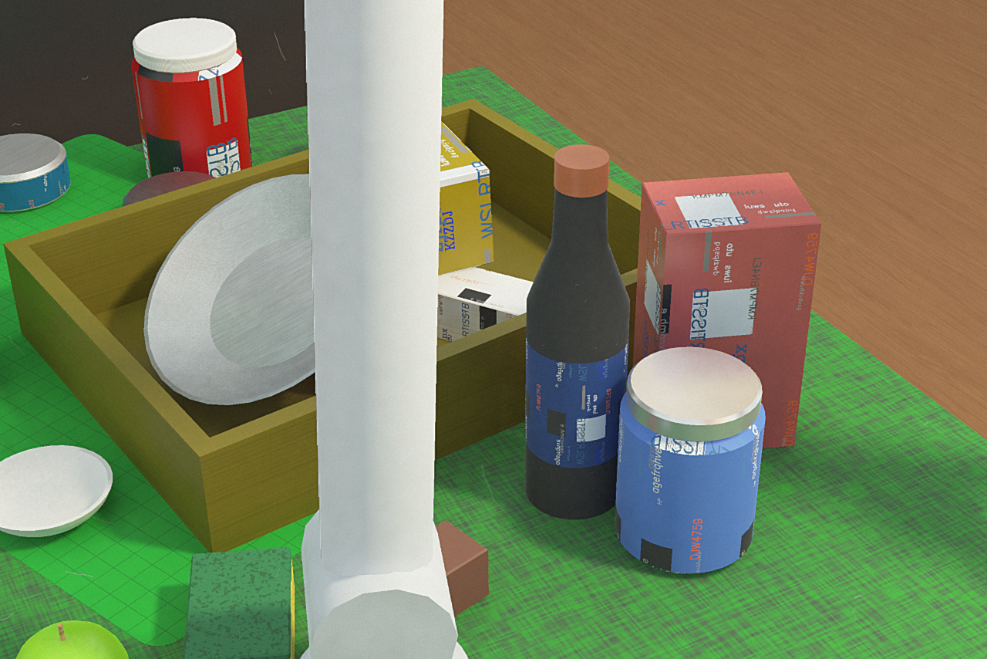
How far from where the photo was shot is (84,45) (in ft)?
4.902

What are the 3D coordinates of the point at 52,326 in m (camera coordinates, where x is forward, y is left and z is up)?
(1.063, 0.298, 0.002)

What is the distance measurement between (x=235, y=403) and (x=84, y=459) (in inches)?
3.92

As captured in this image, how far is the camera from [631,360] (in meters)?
1.083

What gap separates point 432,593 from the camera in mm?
739

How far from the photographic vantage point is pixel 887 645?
86.9 centimetres

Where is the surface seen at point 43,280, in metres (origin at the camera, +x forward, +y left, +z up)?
(1.056, 0.301, 0.033)

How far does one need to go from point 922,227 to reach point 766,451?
1.578m

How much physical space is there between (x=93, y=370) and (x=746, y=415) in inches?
16.68

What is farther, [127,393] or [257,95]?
[257,95]

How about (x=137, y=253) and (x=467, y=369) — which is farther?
(x=137, y=253)

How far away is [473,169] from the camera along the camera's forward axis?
3.589ft

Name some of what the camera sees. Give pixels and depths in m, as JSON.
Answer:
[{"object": "bowl", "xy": [51, 489], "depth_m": 0.982}, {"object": "jar", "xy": [688, 460], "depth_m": 0.867}]

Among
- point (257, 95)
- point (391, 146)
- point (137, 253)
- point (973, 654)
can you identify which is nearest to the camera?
point (391, 146)

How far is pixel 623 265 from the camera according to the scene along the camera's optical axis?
1171mm

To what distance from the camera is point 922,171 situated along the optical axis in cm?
265.2

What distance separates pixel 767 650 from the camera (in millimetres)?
867

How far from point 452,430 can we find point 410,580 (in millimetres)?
276
